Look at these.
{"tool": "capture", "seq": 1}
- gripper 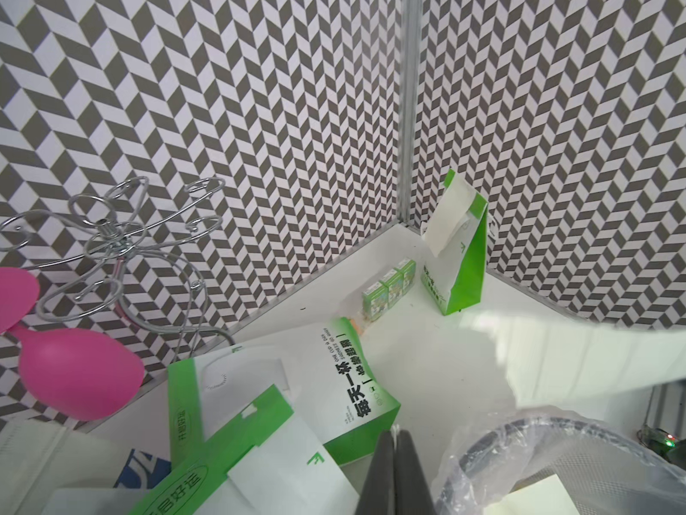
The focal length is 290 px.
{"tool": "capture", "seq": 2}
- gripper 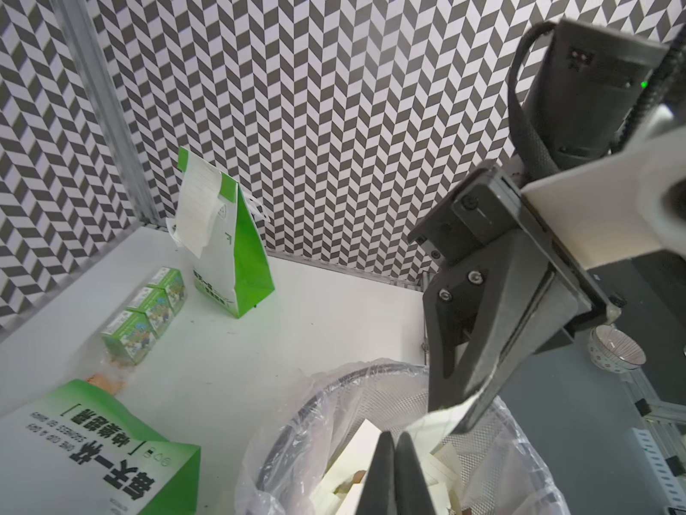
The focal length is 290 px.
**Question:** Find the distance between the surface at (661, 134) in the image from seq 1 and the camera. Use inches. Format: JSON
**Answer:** {"result_in": 15.7}

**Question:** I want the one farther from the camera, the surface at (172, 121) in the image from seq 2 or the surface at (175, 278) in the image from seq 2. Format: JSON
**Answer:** {"result": "surface at (172, 121) in the image from seq 2"}

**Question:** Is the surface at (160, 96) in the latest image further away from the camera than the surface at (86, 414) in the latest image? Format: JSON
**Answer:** {"result": true}

